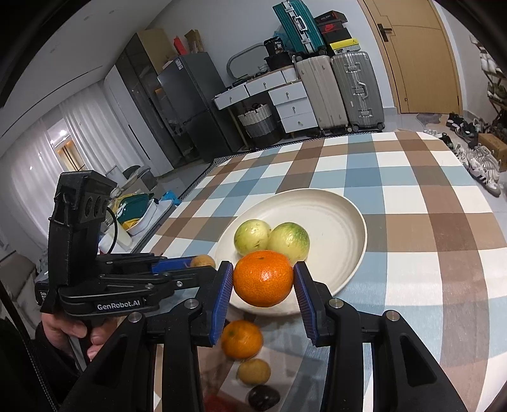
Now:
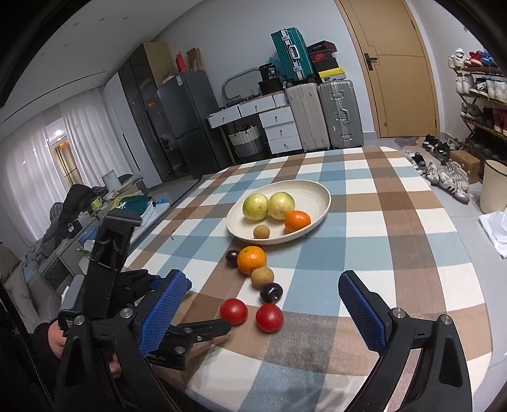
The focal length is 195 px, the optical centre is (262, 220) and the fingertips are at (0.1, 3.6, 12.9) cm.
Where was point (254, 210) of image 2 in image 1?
[248, 249]
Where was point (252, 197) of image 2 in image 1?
[247, 227]
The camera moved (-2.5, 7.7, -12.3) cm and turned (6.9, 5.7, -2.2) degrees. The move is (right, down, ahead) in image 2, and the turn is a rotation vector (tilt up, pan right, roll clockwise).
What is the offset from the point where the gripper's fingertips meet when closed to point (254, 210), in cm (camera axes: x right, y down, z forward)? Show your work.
Same point in image 1: (248, 249)
Lens distortion: small
Corrected for the turn = (248, 249) rotated by (-6.9, -5.7, 2.2) degrees = (226, 273)
Parallax in y = 273 - 210 = 63 px
Pixels from centre = 273 - 220 = 53 px
Depth = (focal length * move down - pixels from centre * move ahead) / parallax = (195 * 7.7 - 53 * (-12.3)) / 63 = (1501.5 - (-651.9)) / 63 = 2153.4 / 63 = 34.2 cm
Right of the camera = (x - centre x) * depth / focal length = (254 - 262) * 34.2 / 195 = -1.4 cm
Down from the camera = (y - centre y) * depth / focal length = (210 - 220) * 34.2 / 195 = -1.8 cm
Offset = (right, down, depth) - fingertips = (-1.4, -1.8, 34.2) - (0.1, 3.6, 12.9) = (-1.5, -5.4, 21.3) cm
Between the fingers? no
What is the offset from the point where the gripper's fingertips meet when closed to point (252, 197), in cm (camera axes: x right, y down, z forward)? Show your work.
Same point in image 1: (247, 227)
Lens distortion: small
Corrected for the turn = (247, 227) rotated by (-6.9, -5.7, 2.2) degrees = (226, 250)
Parallax in y = 250 - 197 = 53 px
Pixels from centre = 250 - 220 = 30 px
Depth = (focal length * move down - pixels from centre * move ahead) / parallax = (195 * 7.7 - 30 * (-12.3)) / 53 = (1501.5 - (-369)) / 53 = 1870.5 / 53 = 35.3 cm
Right of the camera = (x - centre x) * depth / focal length = (252 - 262) * 35.3 / 195 = -1.8 cm
Down from the camera = (y - centre y) * depth / focal length = (197 - 220) * 35.3 / 195 = -4.2 cm
Offset = (right, down, depth) - fingertips = (-1.8, -4.2, 35.3) - (0.1, 3.6, 12.9) = (-1.9, -7.8, 22.4) cm
Between the fingers? no
